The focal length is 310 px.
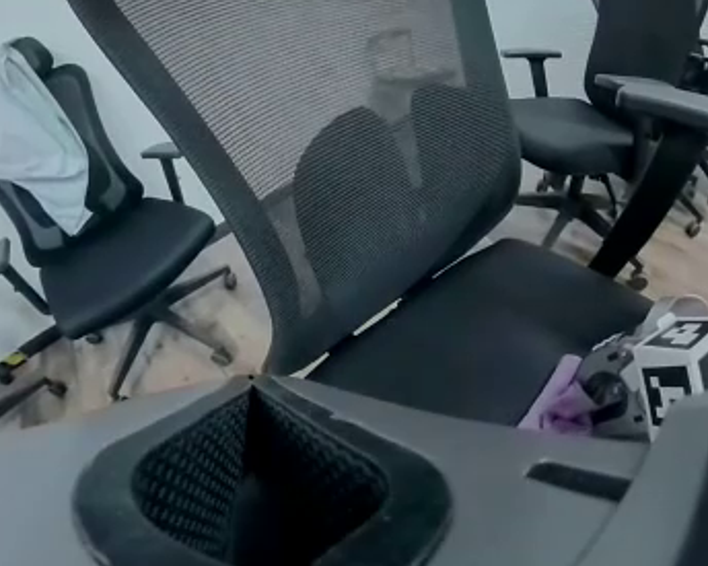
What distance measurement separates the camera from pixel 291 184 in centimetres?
27.0

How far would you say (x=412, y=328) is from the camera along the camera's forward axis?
1.575ft

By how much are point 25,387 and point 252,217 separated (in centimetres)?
122.8

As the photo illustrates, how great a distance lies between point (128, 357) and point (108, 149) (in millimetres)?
717

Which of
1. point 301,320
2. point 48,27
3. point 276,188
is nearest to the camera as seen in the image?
point 276,188

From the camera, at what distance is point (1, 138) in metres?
0.44

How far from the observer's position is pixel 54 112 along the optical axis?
0.55m

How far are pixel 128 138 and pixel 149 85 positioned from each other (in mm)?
1016

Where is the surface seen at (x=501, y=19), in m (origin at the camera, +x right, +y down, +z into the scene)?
(1.179, -1.731, 1.764)

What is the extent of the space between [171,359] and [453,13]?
117.1cm

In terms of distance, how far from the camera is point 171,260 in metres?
0.69

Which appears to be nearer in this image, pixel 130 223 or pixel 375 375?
pixel 375 375

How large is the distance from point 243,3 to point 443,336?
18.29 inches

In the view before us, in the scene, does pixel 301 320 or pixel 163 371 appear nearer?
pixel 301 320

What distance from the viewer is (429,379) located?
411 millimetres

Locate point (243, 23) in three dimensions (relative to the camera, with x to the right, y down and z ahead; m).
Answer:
(-0.081, -0.225, 0.202)

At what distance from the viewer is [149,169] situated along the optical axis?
96.1cm

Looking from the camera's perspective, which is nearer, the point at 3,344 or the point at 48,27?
the point at 48,27

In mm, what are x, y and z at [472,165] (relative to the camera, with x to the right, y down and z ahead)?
(162, -148, 406)

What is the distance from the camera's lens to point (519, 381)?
1.294 ft

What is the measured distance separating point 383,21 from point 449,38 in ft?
0.34

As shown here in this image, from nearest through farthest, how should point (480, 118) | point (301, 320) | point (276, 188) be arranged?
point (276, 188)
point (301, 320)
point (480, 118)

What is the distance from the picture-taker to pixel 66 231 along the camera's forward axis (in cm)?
70.6
